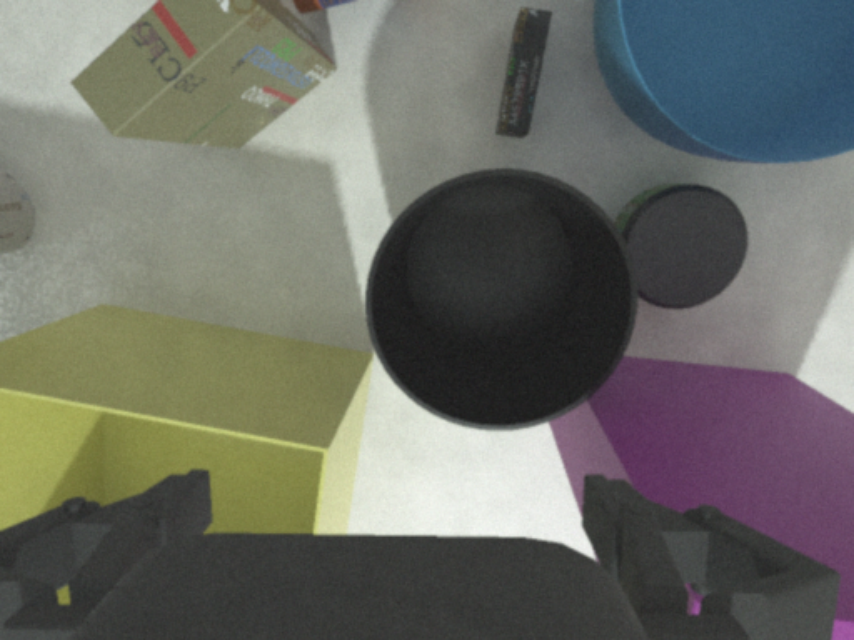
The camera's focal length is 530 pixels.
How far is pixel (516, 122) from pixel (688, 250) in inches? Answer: 5.7
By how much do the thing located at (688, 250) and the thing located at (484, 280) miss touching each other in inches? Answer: 0.9
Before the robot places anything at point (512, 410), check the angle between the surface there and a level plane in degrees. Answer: 88
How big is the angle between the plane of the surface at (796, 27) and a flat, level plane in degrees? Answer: 0
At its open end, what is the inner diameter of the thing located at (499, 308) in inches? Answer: 5.4
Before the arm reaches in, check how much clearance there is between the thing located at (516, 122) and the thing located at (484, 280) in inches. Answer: 1.1
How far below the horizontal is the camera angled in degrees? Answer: 74
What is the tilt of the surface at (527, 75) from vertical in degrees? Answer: 90
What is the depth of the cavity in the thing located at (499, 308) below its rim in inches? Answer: 4.6
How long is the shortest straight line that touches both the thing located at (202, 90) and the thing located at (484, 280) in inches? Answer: 4.1
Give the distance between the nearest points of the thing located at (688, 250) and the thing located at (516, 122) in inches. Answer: 3.5
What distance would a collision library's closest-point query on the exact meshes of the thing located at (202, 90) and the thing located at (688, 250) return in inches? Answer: 8.8
